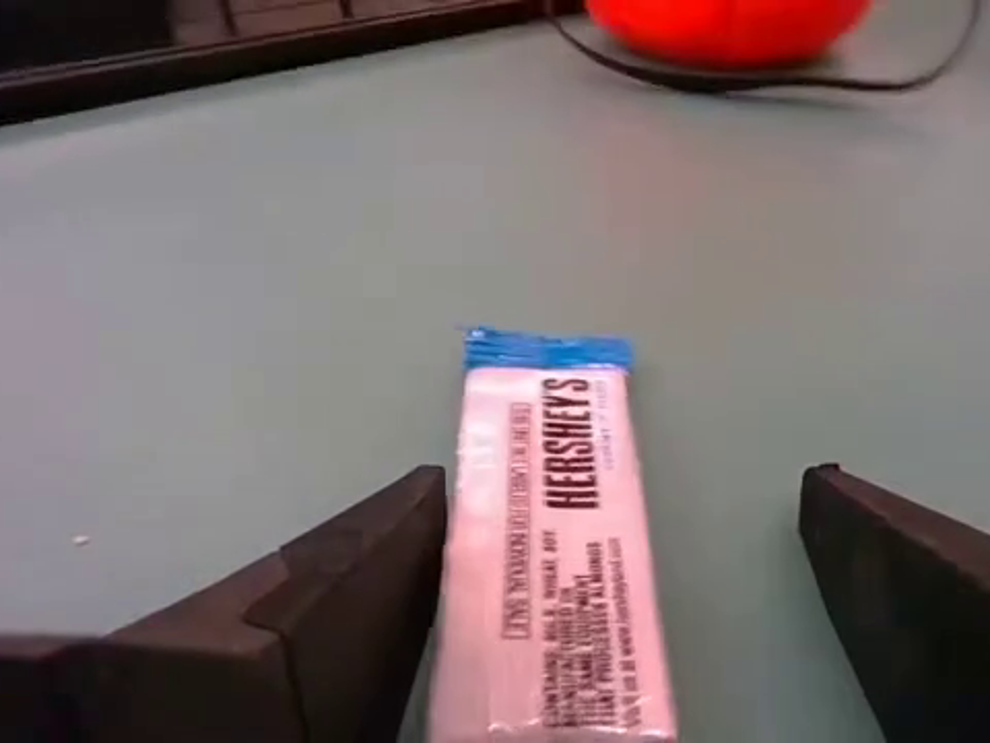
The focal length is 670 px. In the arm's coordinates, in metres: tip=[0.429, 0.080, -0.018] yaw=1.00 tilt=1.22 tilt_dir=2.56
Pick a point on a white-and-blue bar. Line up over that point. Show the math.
White-and-blue bar: pixel (557, 539)
Where the gripper would land: (628, 495)
Offset right in the image ≈ -0.012 m
Offset up in the image ≈ -0.013 m
Image right, in the arm's axes = (cos(yaw), sin(yaw)) = (cos(1.00), sin(1.00)) = (0.540, 0.841)
Image up, in the arm's axes = (-sin(yaw), cos(yaw)) = (-0.841, 0.540)
Move = offset right × image right + offset up × image up = -0.012 × (0.540, 0.841) + (-0.013) × (-0.841, 0.540) = (0.004, -0.017) m
New position = tip + move = (0.429, 0.080) + (0.004, -0.017) = (0.433, 0.063) m
Distance to move = √(0.004² + (-0.017)²) = 0.017 m
Lined up before moving (within 0.02 m)? 0.017 < 0.02, so yes
